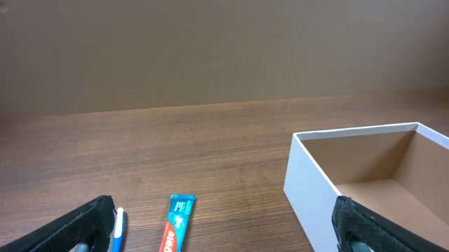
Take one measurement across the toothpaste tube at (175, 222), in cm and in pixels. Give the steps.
Physical size ≈ 2.5 cm
Edge pixels: (167, 221), (187, 225)
Size in pixels = √((187 - 167)² + (225 - 221)²) = 20 px
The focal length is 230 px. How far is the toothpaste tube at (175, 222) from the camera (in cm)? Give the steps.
Depth = focal length × physical size / size in pixels = 230 × 2.5 / 20 = 28.8 cm
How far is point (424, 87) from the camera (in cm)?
70.0
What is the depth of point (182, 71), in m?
0.568
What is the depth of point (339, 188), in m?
0.342
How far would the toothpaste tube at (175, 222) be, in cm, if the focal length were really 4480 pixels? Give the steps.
Depth = focal length × physical size / size in pixels = 4480 × 2.5 / 20 = 560.0 cm
